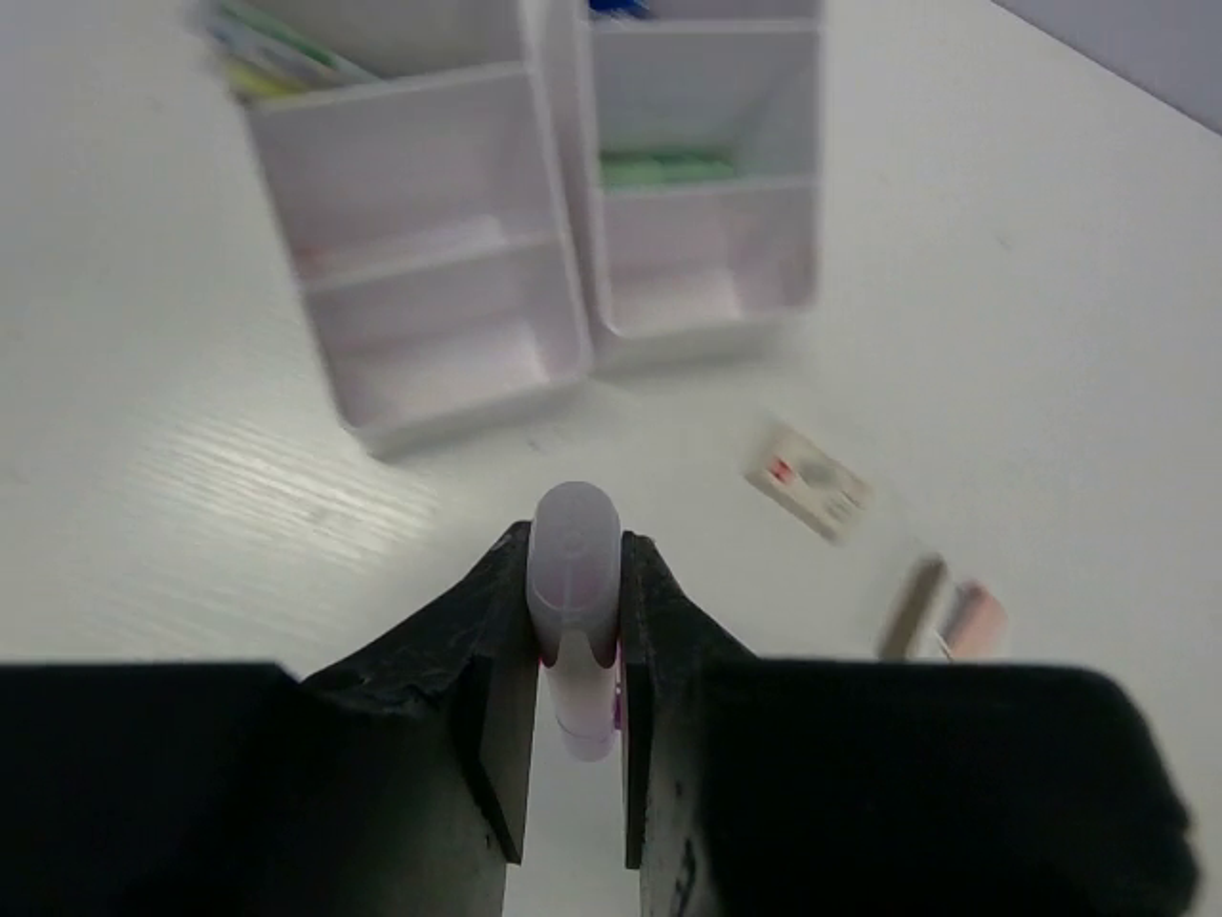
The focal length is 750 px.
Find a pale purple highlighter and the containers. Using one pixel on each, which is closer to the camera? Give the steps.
Pale purple highlighter: at (579, 593), depth ≈ 10.9 cm
Containers: at (430, 363), depth ≈ 33.8 cm
Depths: 10.9 < 33.8
Answer: pale purple highlighter
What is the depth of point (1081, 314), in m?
0.43
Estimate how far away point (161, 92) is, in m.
0.33
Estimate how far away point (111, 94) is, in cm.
32.2
